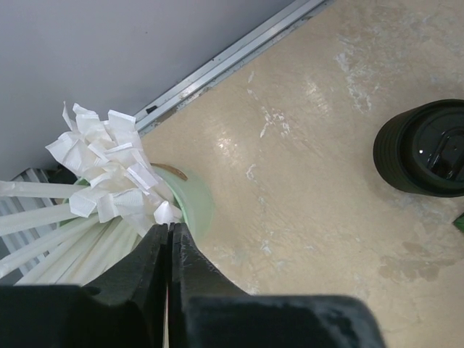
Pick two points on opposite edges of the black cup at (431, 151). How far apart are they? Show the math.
Actual size: about 8.3 cm
Edge pixels: (431, 103), (431, 195)
Size in pixels = 195 - 103 = 92 px
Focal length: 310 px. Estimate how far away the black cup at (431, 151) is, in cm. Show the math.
Distance = focal length * actual size / size in pixels = 310 * 8.3 / 92 = 28.0 cm
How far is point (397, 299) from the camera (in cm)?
33.5
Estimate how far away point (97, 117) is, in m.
0.155
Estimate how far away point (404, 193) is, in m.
0.332
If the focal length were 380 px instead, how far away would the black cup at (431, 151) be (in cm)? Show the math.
Distance = focal length * actual size / size in pixels = 380 * 8.3 / 92 = 34.3 cm
